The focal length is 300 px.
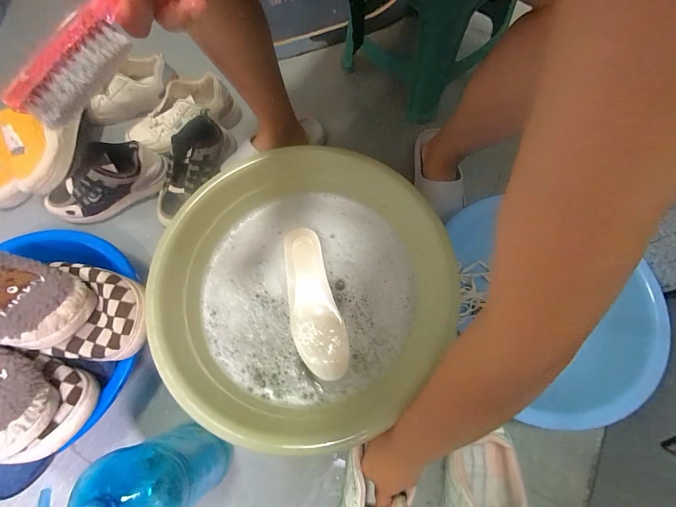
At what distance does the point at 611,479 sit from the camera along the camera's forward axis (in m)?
0.413

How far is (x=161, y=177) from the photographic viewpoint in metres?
0.596

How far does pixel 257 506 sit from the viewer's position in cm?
44.2

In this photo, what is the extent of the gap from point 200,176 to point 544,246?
570 millimetres

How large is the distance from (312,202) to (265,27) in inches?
10.27

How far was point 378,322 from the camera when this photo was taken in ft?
1.465

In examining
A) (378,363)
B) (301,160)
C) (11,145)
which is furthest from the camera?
(11,145)

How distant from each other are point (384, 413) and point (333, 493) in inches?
7.08

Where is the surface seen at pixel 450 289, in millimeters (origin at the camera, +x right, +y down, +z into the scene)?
(148, 47, 390)

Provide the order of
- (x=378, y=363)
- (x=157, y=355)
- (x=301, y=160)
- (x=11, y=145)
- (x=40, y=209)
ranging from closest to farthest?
1. (x=157, y=355)
2. (x=378, y=363)
3. (x=301, y=160)
4. (x=11, y=145)
5. (x=40, y=209)

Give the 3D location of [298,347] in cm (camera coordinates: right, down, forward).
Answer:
(-5.8, 13.8, 43.6)

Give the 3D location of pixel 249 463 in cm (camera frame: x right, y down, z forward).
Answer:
(-13.6, 32.2, 45.5)

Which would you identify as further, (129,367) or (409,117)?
(409,117)

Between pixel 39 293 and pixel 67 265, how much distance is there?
83 mm

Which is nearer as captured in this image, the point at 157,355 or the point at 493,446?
the point at 157,355

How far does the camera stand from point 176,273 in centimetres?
42.9

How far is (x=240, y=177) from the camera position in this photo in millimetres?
467

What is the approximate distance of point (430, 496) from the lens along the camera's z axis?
0.452 metres

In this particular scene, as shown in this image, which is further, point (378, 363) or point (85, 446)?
point (85, 446)

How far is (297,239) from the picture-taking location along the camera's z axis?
487 millimetres

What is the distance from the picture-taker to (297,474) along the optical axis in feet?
1.479

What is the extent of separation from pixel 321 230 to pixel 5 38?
43.02 inches

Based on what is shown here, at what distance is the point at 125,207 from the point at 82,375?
1.135 ft
